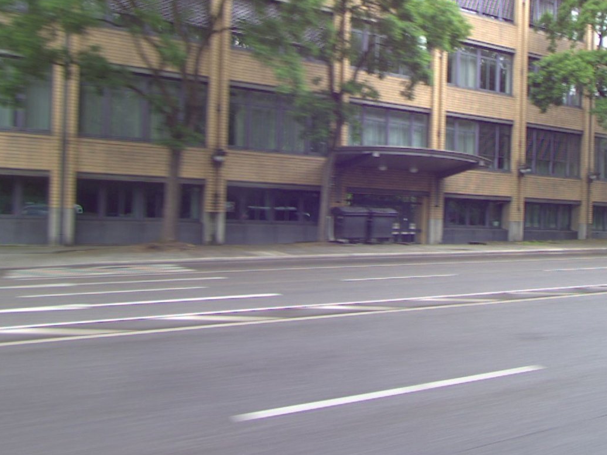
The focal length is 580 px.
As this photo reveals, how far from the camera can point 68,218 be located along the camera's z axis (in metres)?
23.1

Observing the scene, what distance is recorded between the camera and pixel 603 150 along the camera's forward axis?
36228mm

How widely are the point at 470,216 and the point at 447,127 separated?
717 cm

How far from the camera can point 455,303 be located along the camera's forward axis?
27.8 ft

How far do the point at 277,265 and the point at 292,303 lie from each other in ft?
20.5

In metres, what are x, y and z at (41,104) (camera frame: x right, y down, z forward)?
(-10.12, -4.59, 23.31)

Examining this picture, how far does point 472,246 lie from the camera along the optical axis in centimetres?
2179

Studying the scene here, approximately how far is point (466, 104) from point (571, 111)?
8500 millimetres

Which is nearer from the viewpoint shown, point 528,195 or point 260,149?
point 260,149

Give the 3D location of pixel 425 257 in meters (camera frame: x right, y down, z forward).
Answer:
(3.74, 0.88, 17.34)

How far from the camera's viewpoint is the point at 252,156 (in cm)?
2609

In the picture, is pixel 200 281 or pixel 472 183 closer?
pixel 200 281

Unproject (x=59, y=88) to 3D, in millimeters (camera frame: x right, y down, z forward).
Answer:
(-9266, -5151, 22849)

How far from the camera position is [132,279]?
11.8m

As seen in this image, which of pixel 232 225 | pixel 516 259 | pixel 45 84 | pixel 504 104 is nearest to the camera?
pixel 516 259

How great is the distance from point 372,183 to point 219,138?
8028 millimetres

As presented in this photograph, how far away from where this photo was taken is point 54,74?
74.3ft

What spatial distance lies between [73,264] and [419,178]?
19.3 meters

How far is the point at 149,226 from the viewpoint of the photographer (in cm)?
2471

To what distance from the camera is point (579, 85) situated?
3038 centimetres

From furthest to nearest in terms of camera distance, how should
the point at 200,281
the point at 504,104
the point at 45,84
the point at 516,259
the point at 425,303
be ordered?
the point at 504,104 → the point at 45,84 → the point at 516,259 → the point at 200,281 → the point at 425,303

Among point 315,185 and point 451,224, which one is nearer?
point 315,185

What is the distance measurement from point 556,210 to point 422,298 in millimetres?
29867
